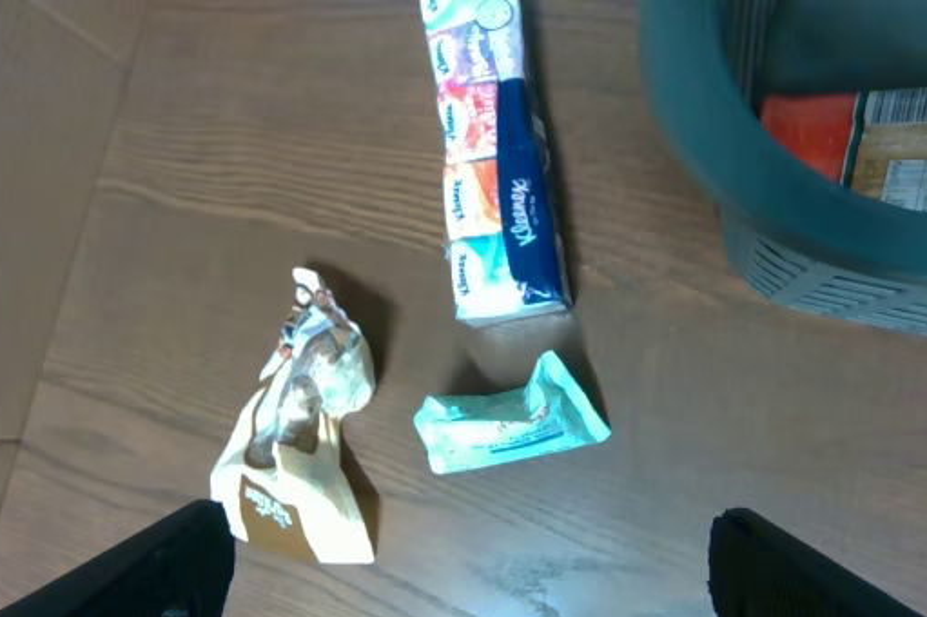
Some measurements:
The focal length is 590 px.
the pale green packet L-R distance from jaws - right: 4 cm
